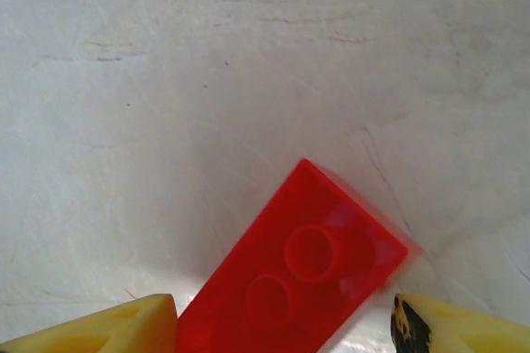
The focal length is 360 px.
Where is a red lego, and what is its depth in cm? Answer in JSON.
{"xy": [315, 253], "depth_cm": 8.3}
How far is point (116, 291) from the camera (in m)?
0.12
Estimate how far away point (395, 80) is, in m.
0.10
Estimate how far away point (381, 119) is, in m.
0.10
